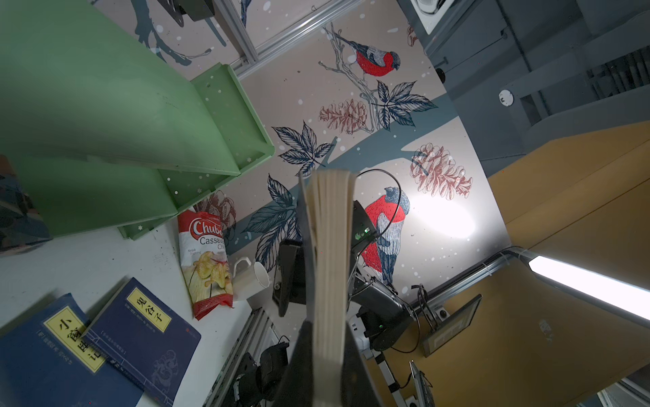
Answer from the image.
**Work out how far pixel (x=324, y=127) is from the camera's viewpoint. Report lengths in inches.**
31.5 in

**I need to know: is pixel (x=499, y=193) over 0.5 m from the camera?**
yes

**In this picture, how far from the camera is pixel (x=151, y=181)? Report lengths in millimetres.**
443 mm

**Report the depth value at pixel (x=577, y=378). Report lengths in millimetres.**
925 mm

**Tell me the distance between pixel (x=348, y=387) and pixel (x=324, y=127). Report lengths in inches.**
31.1 in

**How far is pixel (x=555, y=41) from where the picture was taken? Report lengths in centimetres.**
204.8 cm

